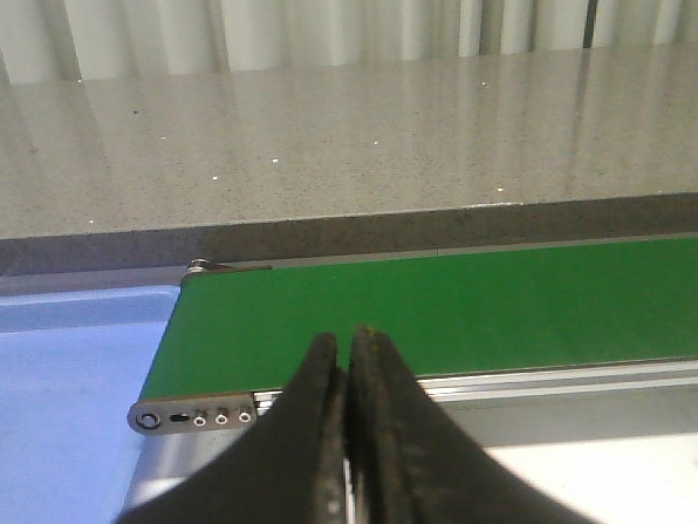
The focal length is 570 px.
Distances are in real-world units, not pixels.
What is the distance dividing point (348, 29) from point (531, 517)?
1.089 meters

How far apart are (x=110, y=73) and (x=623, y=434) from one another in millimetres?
1027

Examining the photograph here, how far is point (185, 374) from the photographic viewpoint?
0.393 metres

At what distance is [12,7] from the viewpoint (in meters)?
1.012

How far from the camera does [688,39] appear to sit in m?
1.085

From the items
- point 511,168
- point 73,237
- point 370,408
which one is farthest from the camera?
point 511,168

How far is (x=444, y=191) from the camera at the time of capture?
1.847 ft

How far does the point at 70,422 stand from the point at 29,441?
2.9 cm

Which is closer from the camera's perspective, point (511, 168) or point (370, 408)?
point (370, 408)

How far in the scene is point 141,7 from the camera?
40.18 inches

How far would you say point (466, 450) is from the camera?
0.077 meters

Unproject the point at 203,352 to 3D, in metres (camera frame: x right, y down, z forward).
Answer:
(-0.104, 0.064, 0.412)

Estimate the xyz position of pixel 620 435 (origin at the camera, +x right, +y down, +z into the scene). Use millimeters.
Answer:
(191, 122, 411)

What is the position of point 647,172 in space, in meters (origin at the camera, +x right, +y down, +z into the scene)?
(0.295, -0.088, 0.569)

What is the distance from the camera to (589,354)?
38.4cm

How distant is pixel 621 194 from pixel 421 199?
7.28 inches

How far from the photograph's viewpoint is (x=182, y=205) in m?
0.570

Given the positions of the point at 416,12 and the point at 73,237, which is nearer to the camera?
the point at 73,237

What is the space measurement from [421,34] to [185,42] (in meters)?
0.434

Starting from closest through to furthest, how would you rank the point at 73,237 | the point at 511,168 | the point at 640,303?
the point at 640,303 < the point at 73,237 < the point at 511,168

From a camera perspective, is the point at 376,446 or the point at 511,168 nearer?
the point at 376,446

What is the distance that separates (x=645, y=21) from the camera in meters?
1.071

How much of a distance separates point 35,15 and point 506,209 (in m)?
0.948
